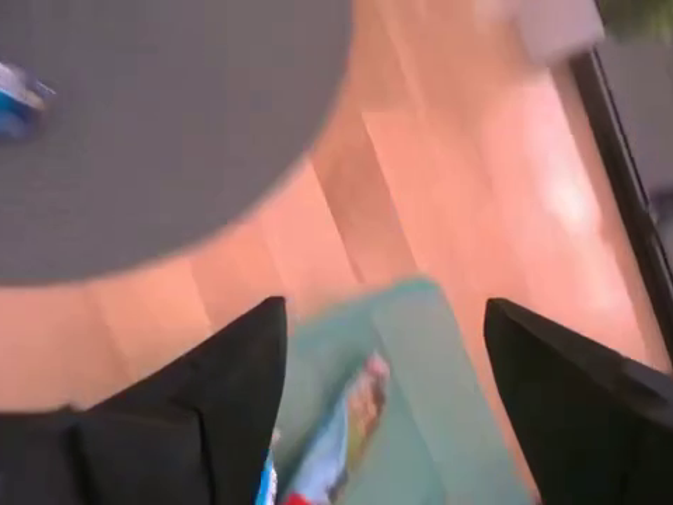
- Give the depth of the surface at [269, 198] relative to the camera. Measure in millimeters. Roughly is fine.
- 276 mm
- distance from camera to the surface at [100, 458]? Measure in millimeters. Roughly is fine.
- 42 mm
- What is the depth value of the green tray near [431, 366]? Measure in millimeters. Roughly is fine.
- 316 mm
